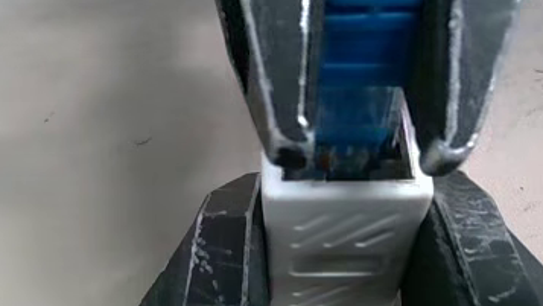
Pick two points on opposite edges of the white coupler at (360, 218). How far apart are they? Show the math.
True span: about 2.1 cm
Endpoints: (266, 227), (425, 213)
Span in the image = sqrt((425 - 266)^2 + (227 - 213)^2) = 160 px
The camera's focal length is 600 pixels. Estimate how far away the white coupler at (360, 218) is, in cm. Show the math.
Depth = focal length * true span / span in the image = 600 * 2.1 / 160 = 7.9 cm
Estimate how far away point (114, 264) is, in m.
0.093
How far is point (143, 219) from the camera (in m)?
0.098
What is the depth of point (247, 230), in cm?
7.7
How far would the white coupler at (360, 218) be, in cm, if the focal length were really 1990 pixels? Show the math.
Depth = focal length * true span / span in the image = 1990 * 2.1 / 160 = 26.1 cm
